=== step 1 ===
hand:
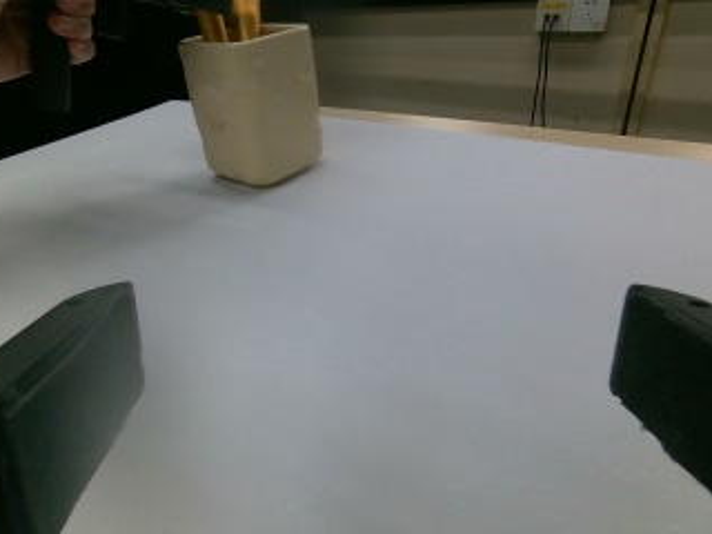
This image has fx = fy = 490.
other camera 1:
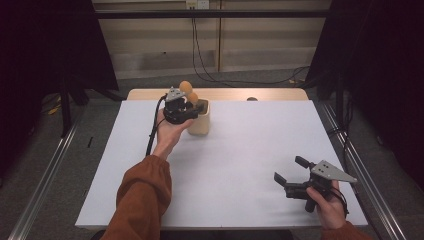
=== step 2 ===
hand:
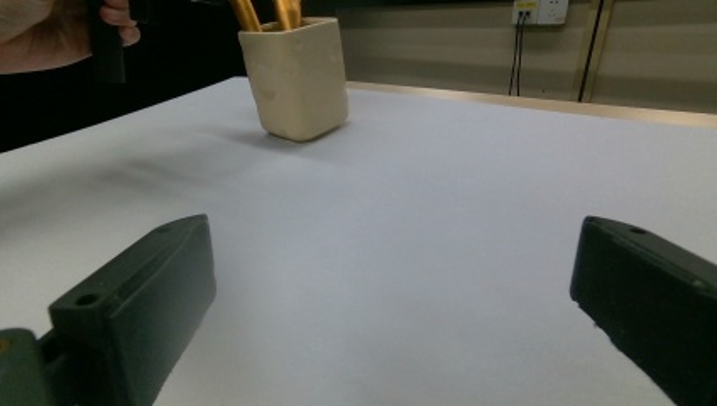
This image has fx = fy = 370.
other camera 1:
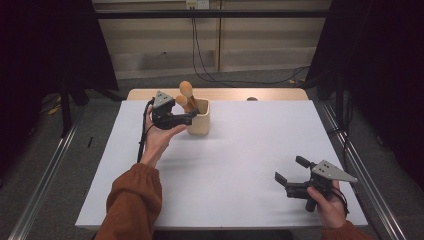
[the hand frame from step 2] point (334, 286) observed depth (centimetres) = 20.7
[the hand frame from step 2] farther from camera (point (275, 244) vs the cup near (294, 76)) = cup near (294, 76)
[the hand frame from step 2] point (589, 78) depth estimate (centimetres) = 127.3
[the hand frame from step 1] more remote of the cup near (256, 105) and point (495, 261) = cup near (256, 105)
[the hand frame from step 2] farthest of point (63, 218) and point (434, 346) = point (63, 218)
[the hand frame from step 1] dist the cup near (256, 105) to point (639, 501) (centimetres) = 31.0
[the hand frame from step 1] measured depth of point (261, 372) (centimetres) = 21.2
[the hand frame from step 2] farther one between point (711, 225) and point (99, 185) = point (99, 185)
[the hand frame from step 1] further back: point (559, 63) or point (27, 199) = point (559, 63)
